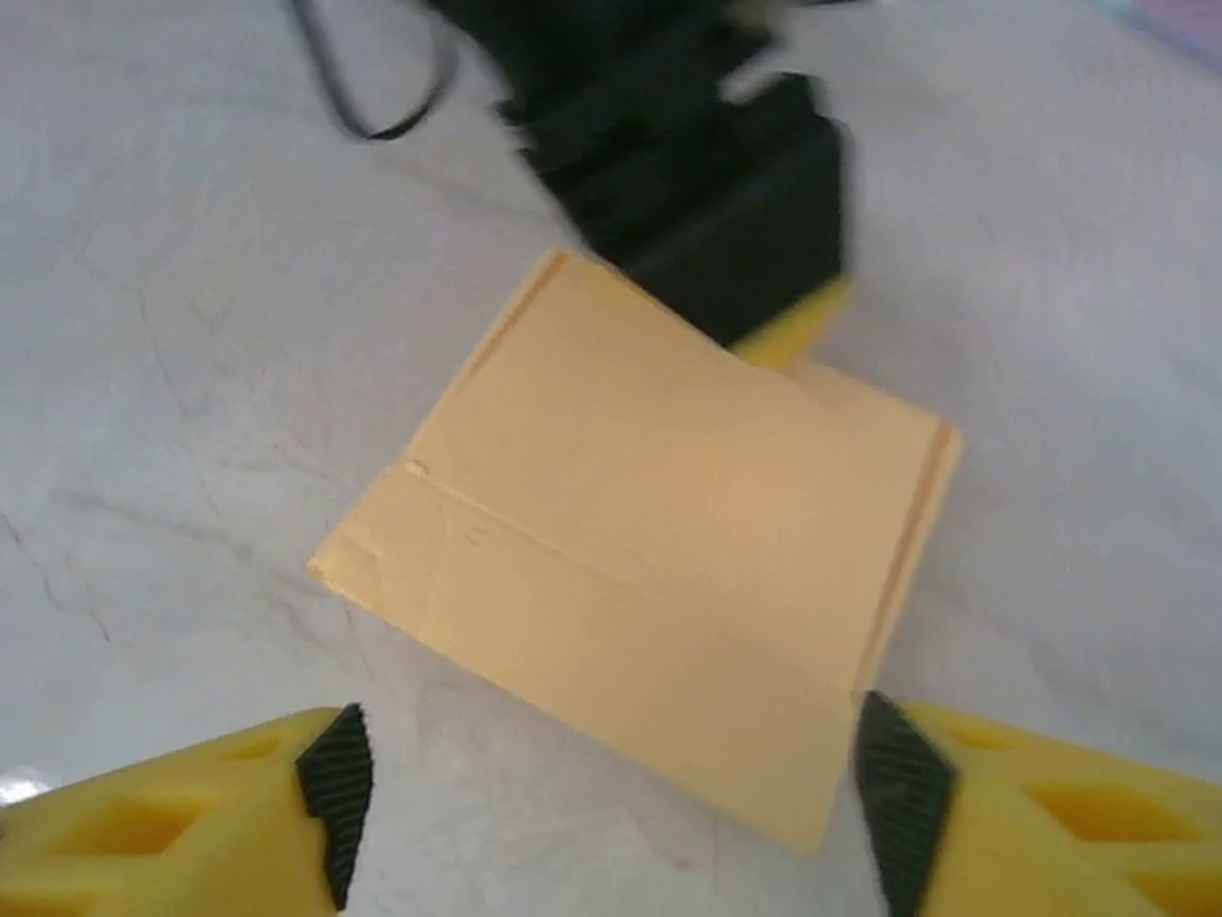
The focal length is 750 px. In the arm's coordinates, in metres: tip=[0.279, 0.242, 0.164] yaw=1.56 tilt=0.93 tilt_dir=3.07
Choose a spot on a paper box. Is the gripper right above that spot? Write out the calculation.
Paper box: at (655, 533)
Going straight down, the gripper lands at: (569, 799)
Offset right in the picture ~ 0.022 m
Offset up in the picture ~ 0.069 m
Picture right, in the arm's axes = (cos(yaw), sin(yaw)) = (cos(1.56), sin(1.56)) = (0.011, 1.000)
Picture up, in the arm's axes = (-sin(yaw), cos(yaw)) = (-1.000, 0.011)
Move = offset right * picture right + offset up * picture up = 0.022 * (0.011, 1.000) + 0.069 * (-1.000, 0.011) = (-0.069, 0.023) m
Target = tip + move = (0.279, 0.242) + (-0.069, 0.023) = (0.210, 0.265) m
Length of the move = sqrt((-0.069)**2 + 0.023**2) = 0.073 m
Lined up (within 0.02 m)? 0.073 >= 0.02, so no
